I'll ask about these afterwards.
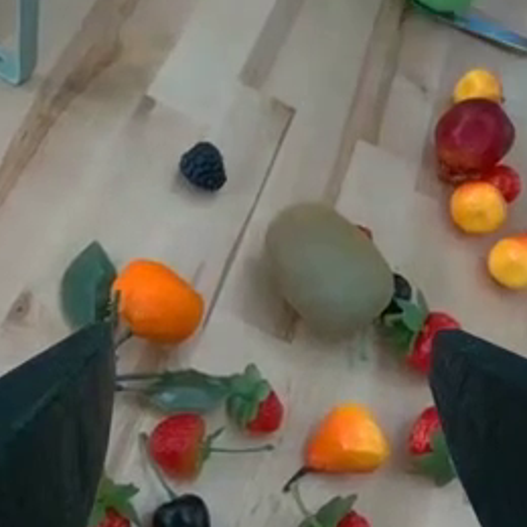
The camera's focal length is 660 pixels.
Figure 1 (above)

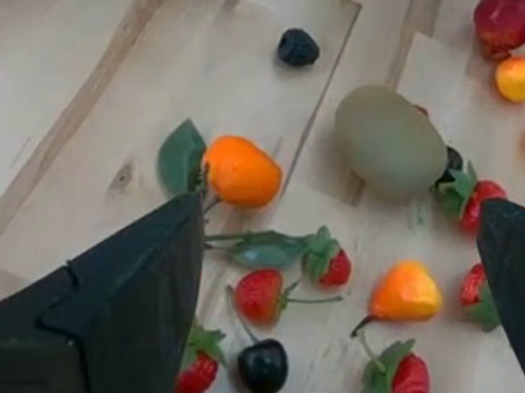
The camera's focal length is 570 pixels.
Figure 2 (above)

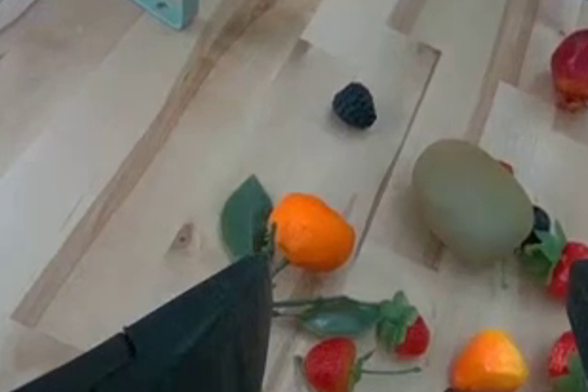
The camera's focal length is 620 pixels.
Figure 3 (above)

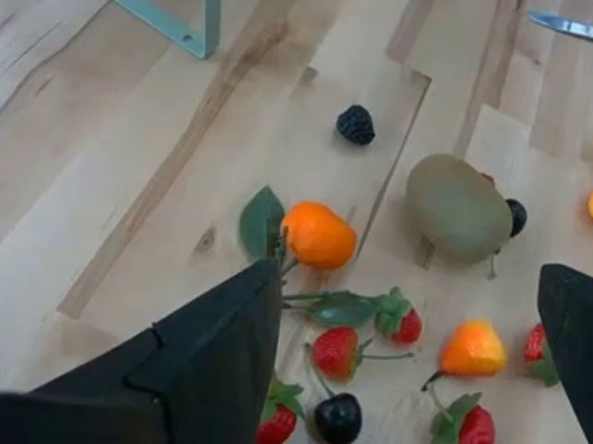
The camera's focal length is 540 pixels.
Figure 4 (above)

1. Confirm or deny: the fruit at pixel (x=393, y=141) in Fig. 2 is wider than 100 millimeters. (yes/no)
no
